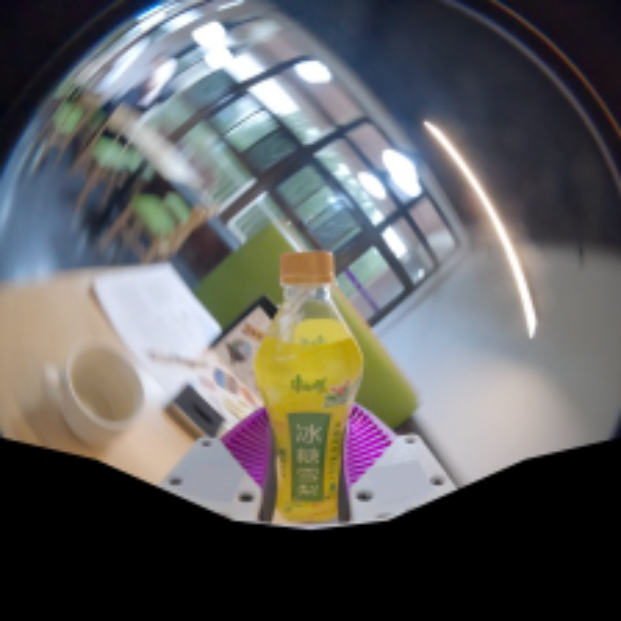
Question: From the camera, how far is pixel (x=381, y=353)?
Answer: I'd say 1.22 metres.

Question: How far is pixel (x=320, y=145) from me, looking through this camera?
Answer: Roughly 2.59 metres from the viewpoint.

Question: Of pixel (x=167, y=231) and pixel (x=494, y=408), which has the smaller depth?
Answer: Pixel (x=494, y=408) is closest.

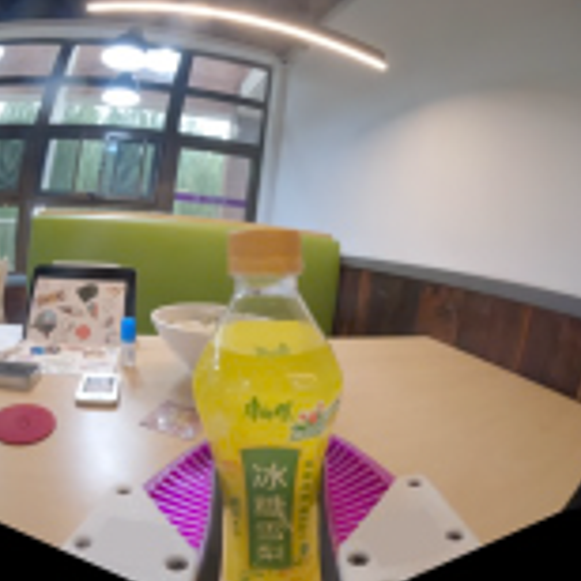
Question: From the camera, how far is pixel (x=484, y=318)?
Answer: I'd say 0.83 metres.

Question: How far is pixel (x=186, y=77) from me, looking through this camera?
Answer: Roughly 2.78 metres from the viewpoint.

Question: Of pixel (x=401, y=164) and pixel (x=115, y=439), which has the smaller depth?
Answer: Pixel (x=115, y=439) is closest.

